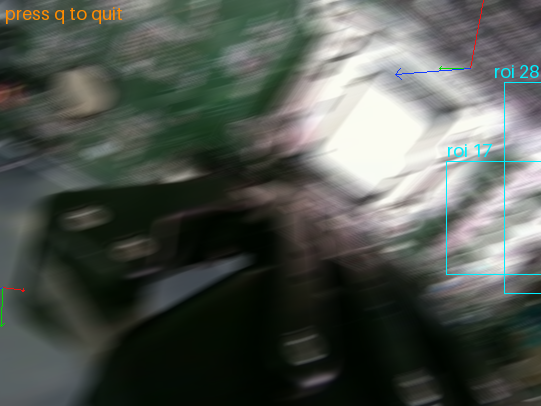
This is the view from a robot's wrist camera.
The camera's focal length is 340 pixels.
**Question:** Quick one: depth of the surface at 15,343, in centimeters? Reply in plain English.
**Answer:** 23.7 centimeters, roughly.

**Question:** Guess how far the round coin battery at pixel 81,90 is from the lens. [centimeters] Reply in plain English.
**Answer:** That's 13.8 centimeters.

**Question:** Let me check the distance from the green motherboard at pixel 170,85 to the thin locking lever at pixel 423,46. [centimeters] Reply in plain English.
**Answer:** They're about 10.3 centimeters apart.

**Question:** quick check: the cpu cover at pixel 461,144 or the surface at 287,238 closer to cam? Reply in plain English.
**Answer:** Going with the surface at 287,238.

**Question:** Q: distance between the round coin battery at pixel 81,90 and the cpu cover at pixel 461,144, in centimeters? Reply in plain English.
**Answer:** It's about 16.2 centimeters.

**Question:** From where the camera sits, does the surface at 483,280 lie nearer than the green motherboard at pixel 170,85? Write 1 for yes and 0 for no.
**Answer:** 0

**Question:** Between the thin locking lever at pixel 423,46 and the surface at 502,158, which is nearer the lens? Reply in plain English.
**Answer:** Going with the thin locking lever at pixel 423,46.

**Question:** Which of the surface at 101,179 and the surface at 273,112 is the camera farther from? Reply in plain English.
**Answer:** The surface at 101,179 is more distant.

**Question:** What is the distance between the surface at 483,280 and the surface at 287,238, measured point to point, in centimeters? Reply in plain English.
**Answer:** That's roughly 15.2 centimeters.

